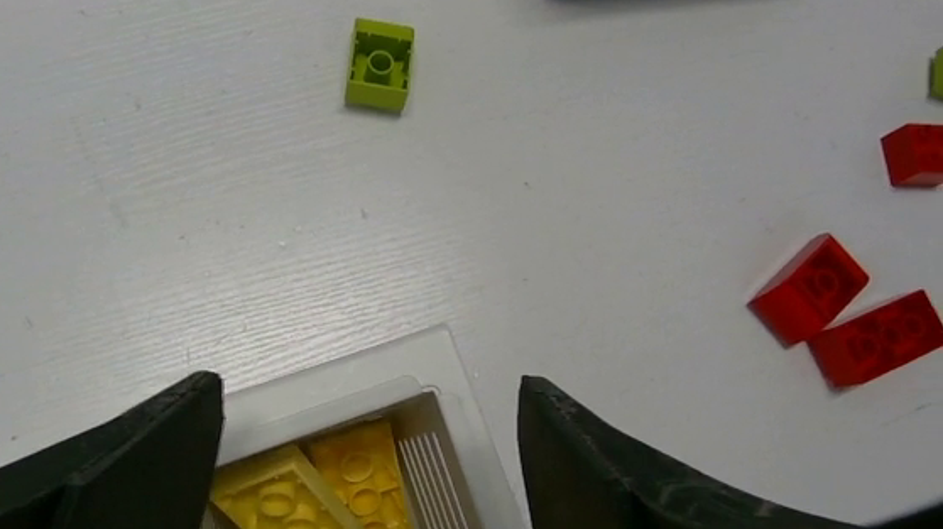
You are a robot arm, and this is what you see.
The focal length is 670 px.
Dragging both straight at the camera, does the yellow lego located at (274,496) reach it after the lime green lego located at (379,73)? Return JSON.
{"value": "no"}
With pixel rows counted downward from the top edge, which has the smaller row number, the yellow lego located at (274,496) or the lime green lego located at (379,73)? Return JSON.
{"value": "the lime green lego"}
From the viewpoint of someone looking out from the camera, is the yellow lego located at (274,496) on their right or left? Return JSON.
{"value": "left"}
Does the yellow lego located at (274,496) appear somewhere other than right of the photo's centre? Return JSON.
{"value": "yes"}
